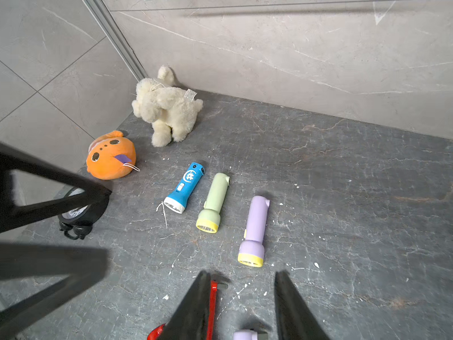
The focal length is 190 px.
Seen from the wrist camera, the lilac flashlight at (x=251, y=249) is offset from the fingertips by 10 millimeters to the right.
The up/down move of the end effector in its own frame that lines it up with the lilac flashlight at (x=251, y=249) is 175 millimeters down.
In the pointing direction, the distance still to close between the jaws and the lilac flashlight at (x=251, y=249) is 176 millimeters.
